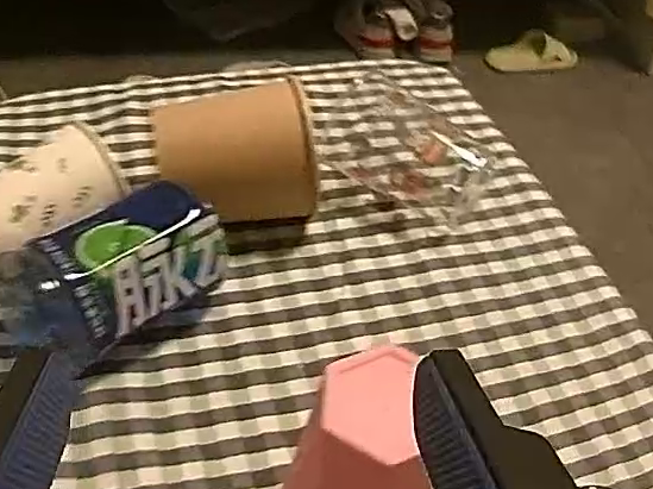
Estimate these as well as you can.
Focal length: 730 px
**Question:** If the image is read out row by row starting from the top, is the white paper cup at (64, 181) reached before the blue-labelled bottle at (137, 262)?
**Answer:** yes

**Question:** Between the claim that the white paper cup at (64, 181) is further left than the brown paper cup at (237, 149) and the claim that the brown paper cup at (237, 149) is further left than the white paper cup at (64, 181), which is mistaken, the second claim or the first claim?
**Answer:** the second claim

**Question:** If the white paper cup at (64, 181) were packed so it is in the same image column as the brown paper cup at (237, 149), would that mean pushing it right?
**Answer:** yes

